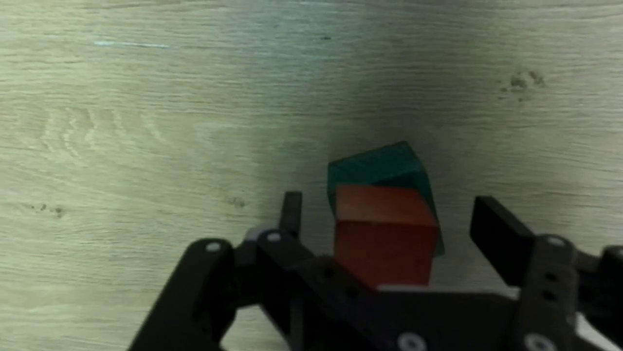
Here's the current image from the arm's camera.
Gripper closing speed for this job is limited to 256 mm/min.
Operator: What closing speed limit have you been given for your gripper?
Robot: 256 mm/min
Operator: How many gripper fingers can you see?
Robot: Two fingers
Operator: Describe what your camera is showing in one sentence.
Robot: A black gripper is positioned over a light wood-grain surface, with a red block between its fingers and a dark green block just behind and beneath it.
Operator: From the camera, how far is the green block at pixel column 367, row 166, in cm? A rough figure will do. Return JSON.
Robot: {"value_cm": 20}
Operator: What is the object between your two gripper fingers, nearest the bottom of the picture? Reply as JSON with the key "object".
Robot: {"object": "red block"}
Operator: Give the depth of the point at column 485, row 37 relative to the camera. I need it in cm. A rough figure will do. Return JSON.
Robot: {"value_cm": 20}
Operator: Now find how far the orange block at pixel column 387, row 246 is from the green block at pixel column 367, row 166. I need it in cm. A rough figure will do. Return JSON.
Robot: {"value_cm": 6}
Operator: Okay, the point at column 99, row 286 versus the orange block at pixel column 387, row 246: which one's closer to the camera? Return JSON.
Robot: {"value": "orange block at pixel column 387, row 246"}
